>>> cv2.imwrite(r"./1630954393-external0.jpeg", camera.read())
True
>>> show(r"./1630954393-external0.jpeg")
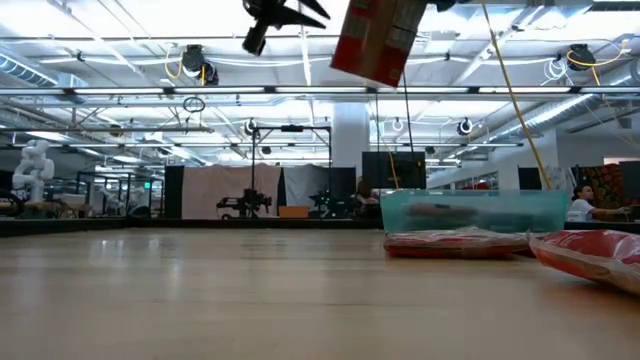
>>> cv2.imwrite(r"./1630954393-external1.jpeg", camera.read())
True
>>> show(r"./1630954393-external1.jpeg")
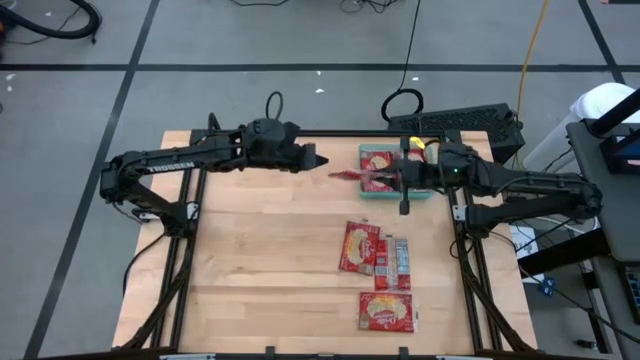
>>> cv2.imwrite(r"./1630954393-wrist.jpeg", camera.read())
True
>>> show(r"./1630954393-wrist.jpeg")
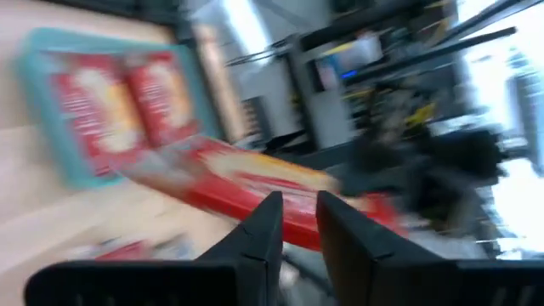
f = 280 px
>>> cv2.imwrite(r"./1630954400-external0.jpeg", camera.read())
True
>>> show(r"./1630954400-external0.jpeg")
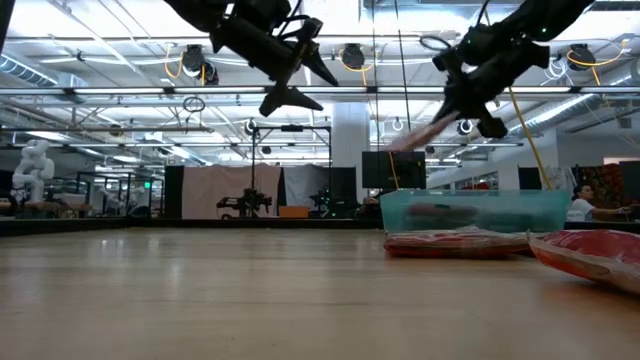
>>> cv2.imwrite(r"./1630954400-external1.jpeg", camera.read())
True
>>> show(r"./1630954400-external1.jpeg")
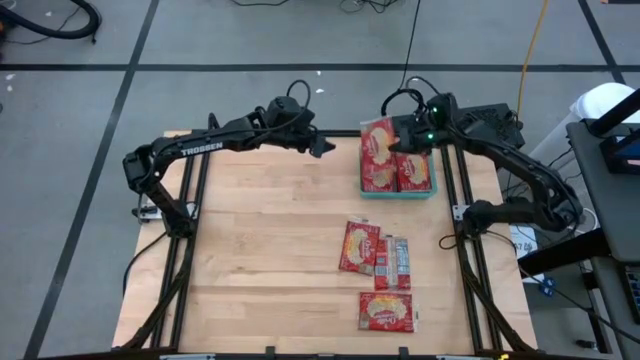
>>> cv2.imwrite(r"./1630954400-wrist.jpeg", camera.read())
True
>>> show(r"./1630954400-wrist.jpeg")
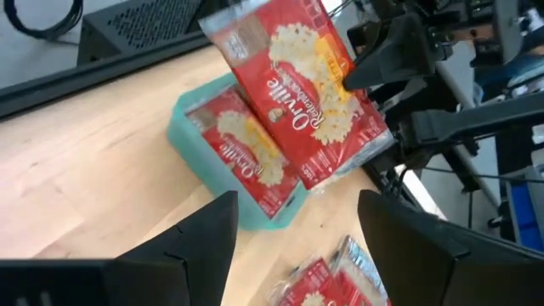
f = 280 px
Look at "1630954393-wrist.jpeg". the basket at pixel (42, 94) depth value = 0.297m
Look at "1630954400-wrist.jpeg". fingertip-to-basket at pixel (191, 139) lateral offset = Left by 0.101m
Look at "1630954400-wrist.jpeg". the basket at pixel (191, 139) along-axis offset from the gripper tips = 0.191m
